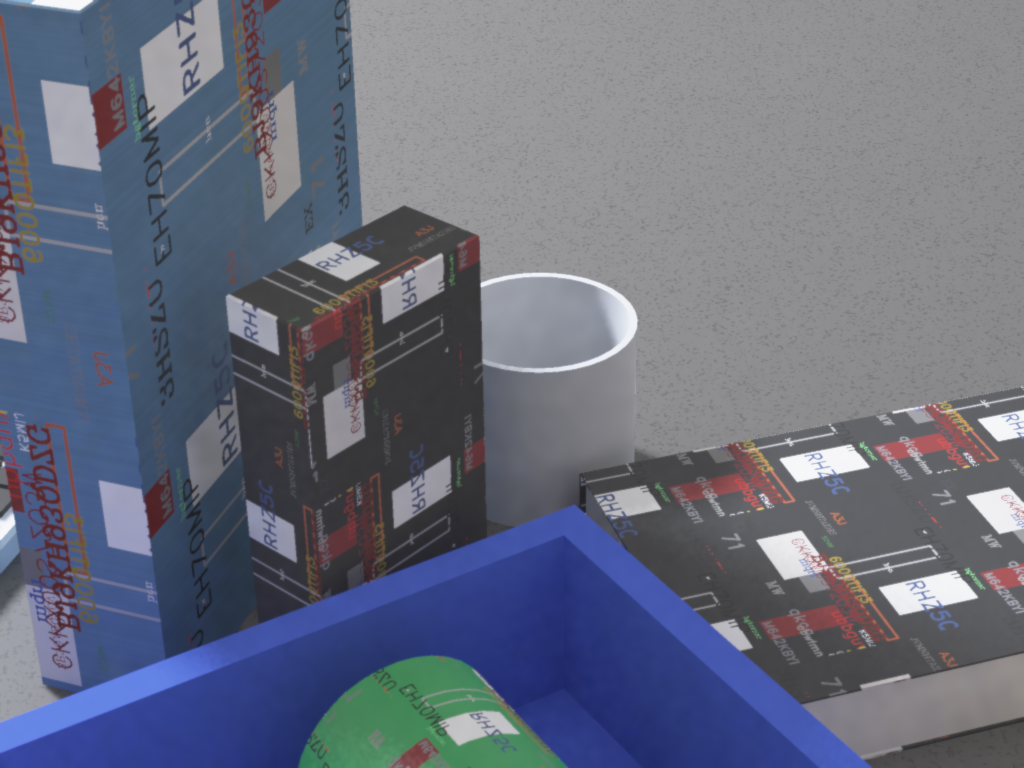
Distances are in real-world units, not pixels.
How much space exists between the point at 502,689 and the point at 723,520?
11.9 centimetres

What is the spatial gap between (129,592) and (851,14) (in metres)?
0.771

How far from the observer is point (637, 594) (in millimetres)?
722

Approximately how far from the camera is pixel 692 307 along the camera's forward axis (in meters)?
1.039

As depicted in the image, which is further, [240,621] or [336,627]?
[240,621]

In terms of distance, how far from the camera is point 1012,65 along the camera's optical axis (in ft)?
4.220

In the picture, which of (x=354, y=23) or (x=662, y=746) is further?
(x=354, y=23)

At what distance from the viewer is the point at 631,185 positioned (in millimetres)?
1154

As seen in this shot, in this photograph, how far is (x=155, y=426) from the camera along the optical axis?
2.390 ft

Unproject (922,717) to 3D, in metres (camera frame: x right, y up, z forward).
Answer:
(0.150, -0.122, 0.759)

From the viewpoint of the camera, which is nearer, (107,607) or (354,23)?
(107,607)

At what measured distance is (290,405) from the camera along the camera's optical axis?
701 mm

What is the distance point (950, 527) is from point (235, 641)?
292 millimetres

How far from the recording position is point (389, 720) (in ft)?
2.184

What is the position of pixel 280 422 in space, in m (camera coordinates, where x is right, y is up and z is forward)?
(-0.079, -0.013, 0.709)

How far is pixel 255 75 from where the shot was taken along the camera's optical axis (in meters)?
0.755

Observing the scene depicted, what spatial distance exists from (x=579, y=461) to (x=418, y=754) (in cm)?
23.9
